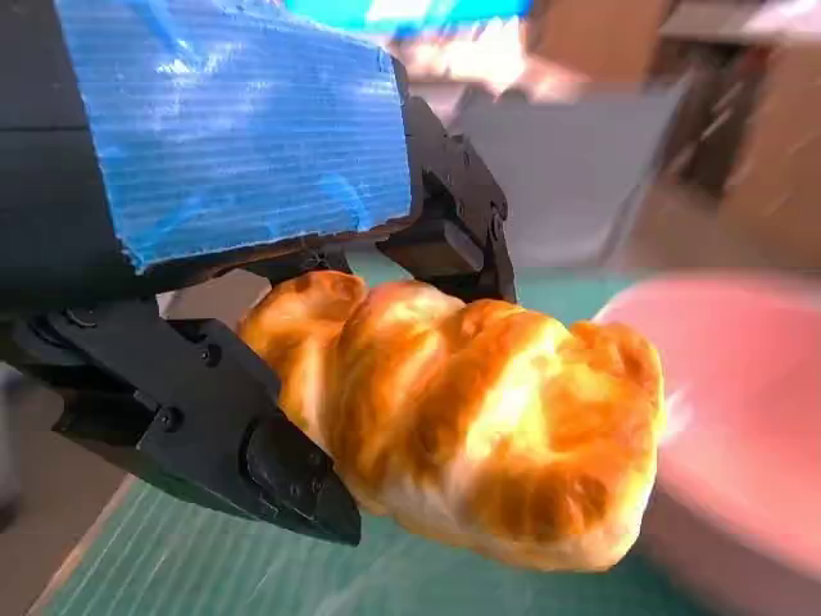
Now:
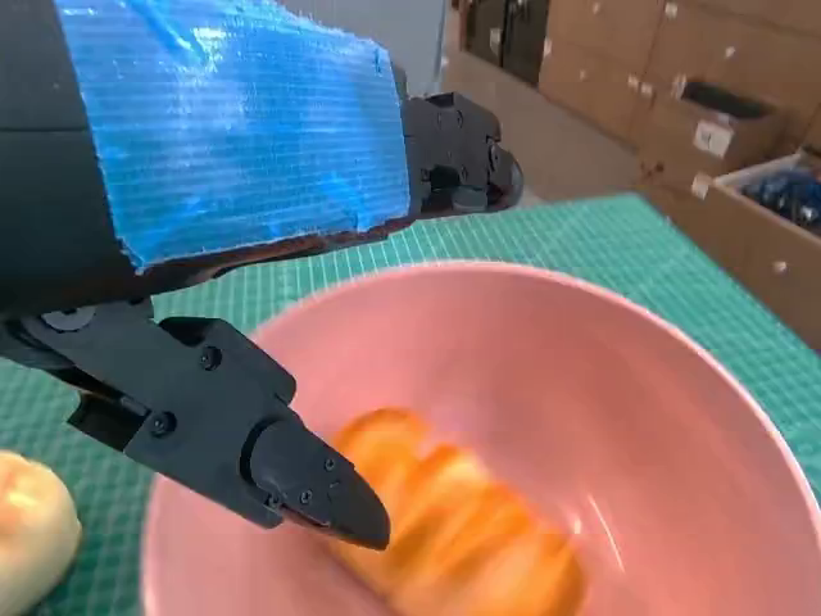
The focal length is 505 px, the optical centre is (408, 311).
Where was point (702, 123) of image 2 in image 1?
out of view
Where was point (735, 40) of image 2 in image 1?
out of view
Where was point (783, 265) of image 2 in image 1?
out of view
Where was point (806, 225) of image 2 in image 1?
out of view
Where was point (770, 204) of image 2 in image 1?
out of view
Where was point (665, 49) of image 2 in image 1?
out of view
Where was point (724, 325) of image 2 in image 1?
out of view
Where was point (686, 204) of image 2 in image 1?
out of view
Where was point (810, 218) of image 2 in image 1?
out of view
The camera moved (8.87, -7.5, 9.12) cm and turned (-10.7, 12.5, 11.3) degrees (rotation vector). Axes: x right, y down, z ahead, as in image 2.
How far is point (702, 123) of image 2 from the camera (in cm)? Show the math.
Match in image 1: out of view, so can't triangulate
Estimated depth ~ 144.0 cm
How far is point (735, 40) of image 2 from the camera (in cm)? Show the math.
Match in image 1: out of view, so can't triangulate
Estimated depth ~ 148.2 cm
